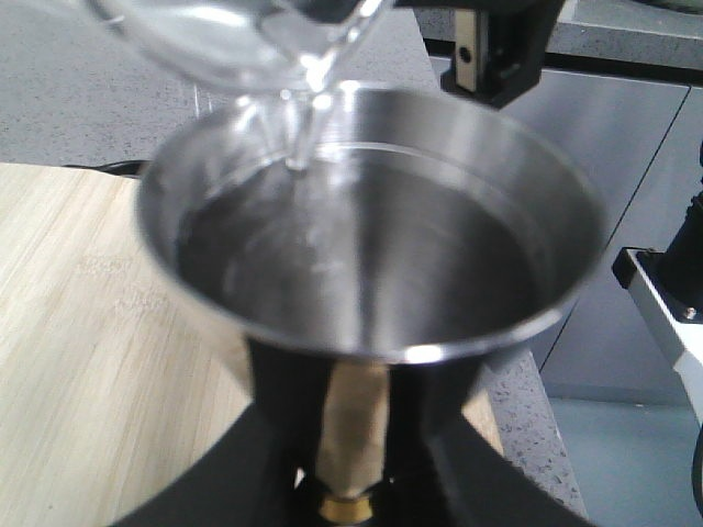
Comparing pixel column 6, row 287 with pixel column 35, row 195, the nearer to the camera is pixel column 6, row 287.
The photo places pixel column 77, row 464 at a depth of 159 millimetres.
The distance of pixel column 77, row 464 from pixel column 255, row 458 is about 113 millimetres.
